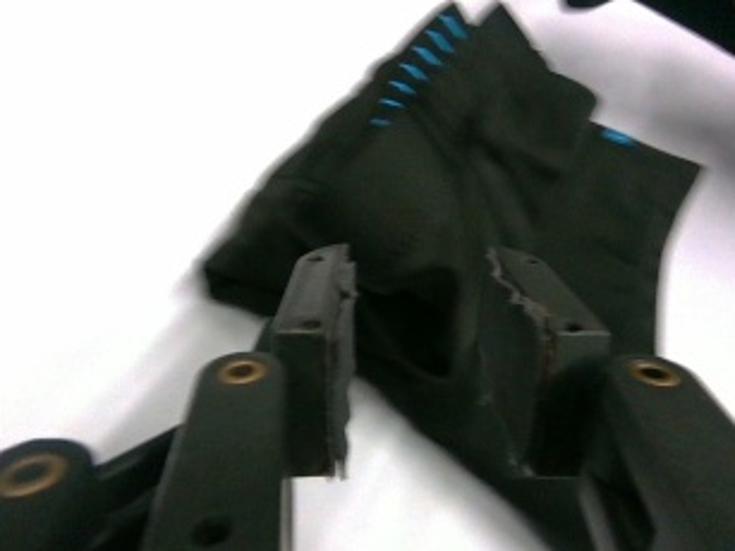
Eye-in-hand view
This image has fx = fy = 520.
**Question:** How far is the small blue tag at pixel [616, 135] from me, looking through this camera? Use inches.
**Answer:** 10.7 inches

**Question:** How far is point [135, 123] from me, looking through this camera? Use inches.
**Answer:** 8.4 inches

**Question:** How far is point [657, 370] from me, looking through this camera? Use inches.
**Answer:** 2.8 inches

